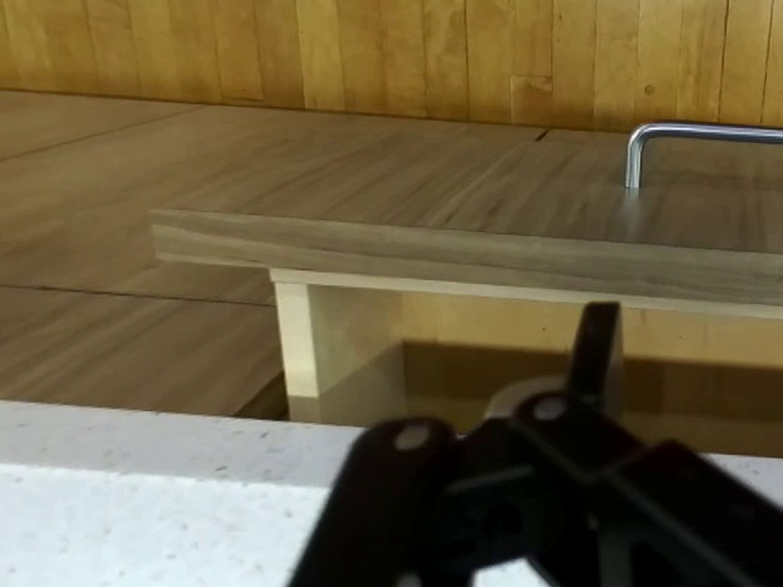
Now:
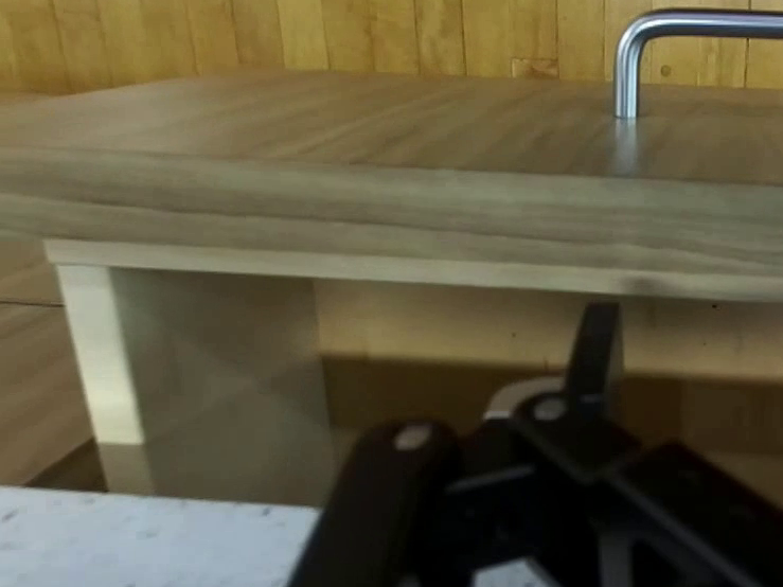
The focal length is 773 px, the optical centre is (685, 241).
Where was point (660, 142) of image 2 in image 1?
[656, 213]
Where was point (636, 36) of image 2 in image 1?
[641, 135]
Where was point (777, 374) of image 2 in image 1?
[731, 359]
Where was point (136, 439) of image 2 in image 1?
[314, 394]
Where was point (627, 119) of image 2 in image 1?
[634, 190]
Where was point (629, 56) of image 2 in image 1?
[635, 145]
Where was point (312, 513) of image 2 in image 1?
hidden
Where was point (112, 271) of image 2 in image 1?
[309, 287]
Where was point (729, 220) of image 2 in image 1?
[697, 269]
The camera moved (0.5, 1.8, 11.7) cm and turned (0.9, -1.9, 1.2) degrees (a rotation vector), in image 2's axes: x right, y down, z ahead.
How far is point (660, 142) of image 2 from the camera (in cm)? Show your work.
In image 1: (656, 213)
Lens distortion: small
Corrected for the turn = (656, 213) rotated by (-0.9, 1.9, -1.2) degrees = (681, 226)
Disparity in y = 226 - 142 = 84 px
Pixels from centre = 226 - 241 = -15 px
Depth = (focal length * move down - pixels from centre * move ahead) / disparity = (773 * 1.8 - (-15) * 11.7) / 84 = (1391.4 - (-175.5)) / 84 = 1566.9 / 84 = 18.7 cm
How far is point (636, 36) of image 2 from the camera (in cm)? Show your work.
In image 1: (641, 135)
Lens distortion: small
Corrected for the turn = (641, 135) rotated by (-0.9, 1.9, -1.2) degrees = (665, 148)
Disparity in y = 148 - 36 = 112 px
Pixels from centre = 148 - 241 = -93 px
Depth = (focal length * move down - pixels from centre * move ahead) / disparity = (773 * 1.8 - (-93) * 11.7) / 112 = (1391.4 - (-1088.1)) / 112 = 2479.5 / 112 = 22.1 cm
